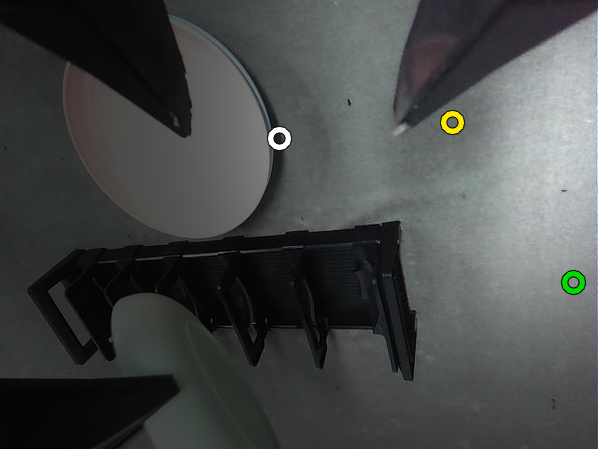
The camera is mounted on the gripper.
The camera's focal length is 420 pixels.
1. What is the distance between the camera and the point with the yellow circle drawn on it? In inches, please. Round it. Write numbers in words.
thirteen inches
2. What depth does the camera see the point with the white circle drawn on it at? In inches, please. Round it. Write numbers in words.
fifteen inches
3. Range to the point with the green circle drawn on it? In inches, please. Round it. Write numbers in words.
fourteen inches
